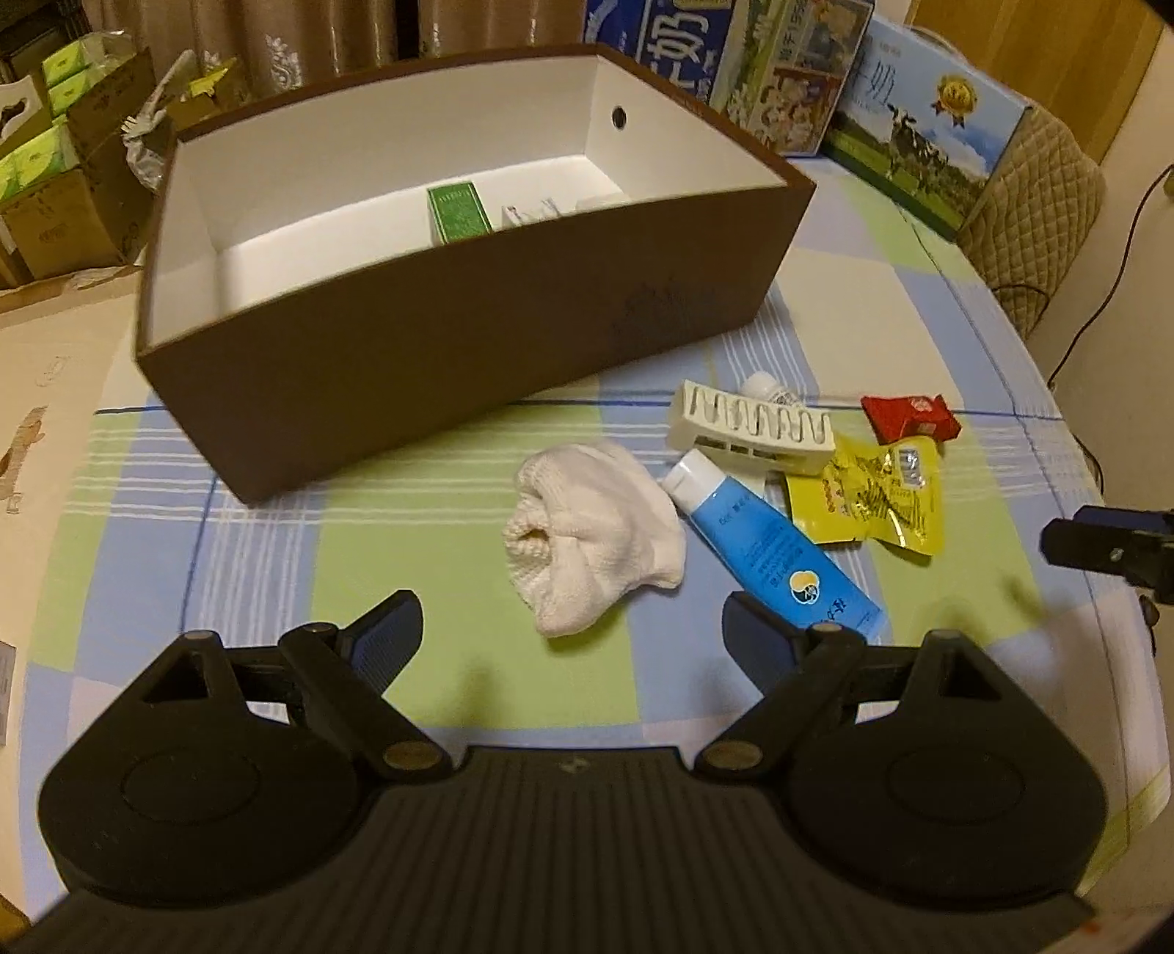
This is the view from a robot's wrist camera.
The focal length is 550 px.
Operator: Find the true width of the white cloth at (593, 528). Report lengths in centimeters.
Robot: 8.1
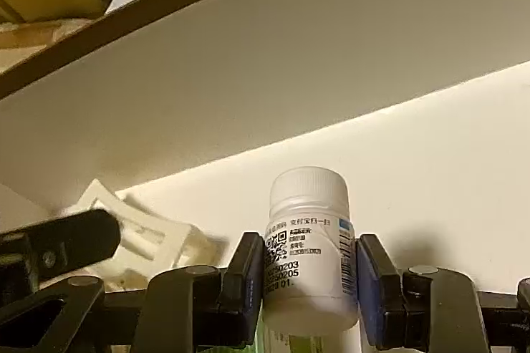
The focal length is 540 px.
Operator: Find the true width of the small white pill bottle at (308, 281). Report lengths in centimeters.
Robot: 2.1
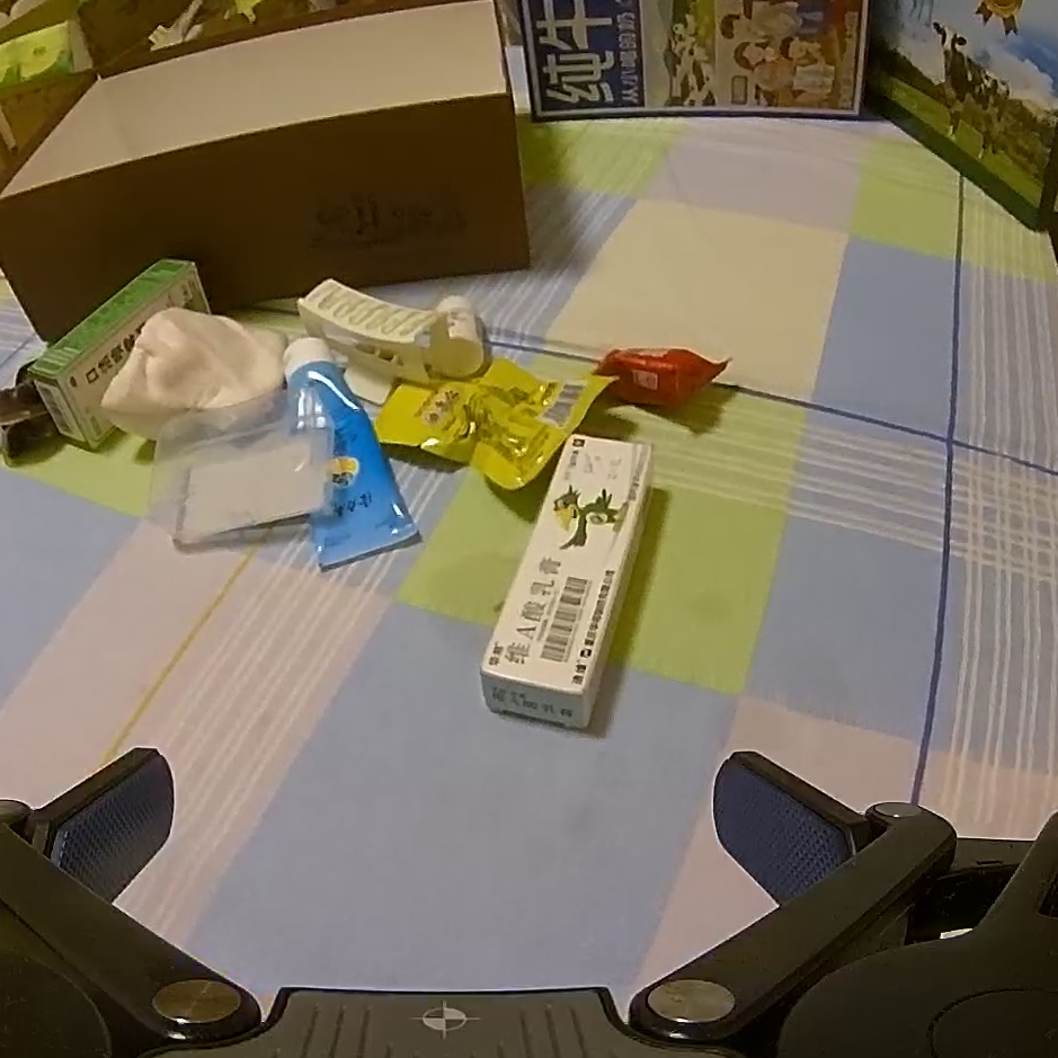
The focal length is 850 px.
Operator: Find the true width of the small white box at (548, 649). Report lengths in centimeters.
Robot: 4.0
